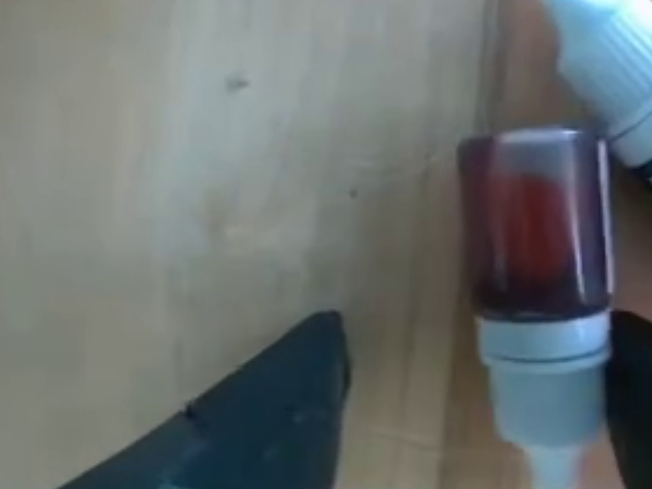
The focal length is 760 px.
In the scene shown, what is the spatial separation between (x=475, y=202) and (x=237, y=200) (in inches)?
1.36

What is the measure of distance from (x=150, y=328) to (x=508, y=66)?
6.2cm

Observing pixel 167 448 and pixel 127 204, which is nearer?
pixel 167 448

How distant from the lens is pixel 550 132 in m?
0.089

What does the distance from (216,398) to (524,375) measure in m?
0.038

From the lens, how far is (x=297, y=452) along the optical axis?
7.9 cm

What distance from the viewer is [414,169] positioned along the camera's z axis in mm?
106

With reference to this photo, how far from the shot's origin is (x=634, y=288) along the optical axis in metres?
0.105

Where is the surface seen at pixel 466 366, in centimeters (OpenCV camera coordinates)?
(2.0, 1.7, 10.8)

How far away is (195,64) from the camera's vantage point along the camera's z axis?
0.107 m

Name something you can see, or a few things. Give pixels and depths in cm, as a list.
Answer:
- red-brown bottle (536, 251): 8.9 cm

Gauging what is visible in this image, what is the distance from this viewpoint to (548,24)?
10.3cm

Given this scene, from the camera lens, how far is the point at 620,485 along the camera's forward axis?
108 mm

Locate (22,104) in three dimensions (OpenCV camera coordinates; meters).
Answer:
(-0.041, -0.019, 0.109)

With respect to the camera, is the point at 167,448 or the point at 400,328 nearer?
the point at 167,448

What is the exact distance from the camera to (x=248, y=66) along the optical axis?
107 mm

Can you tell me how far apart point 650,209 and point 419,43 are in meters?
0.040

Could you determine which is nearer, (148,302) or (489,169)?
(489,169)
